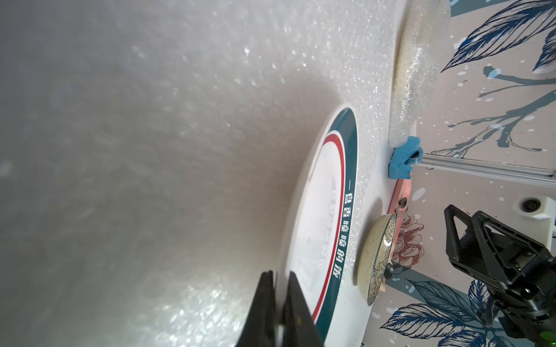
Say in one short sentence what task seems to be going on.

The gripper seems to be picking up or placing a plate.

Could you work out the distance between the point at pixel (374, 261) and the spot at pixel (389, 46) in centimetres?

about 32.2 centimetres

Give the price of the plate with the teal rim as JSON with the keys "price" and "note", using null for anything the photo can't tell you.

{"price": null, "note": "The photo doesn't show what the plate cost."}

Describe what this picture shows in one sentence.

A dark gripper is at a white plate with a teal rim and a red ring on a pale, glossy surface, with a patterned backdrop of blue leaves, a black object and other items off to the right.

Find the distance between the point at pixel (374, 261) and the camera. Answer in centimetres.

about 34.0 centimetres

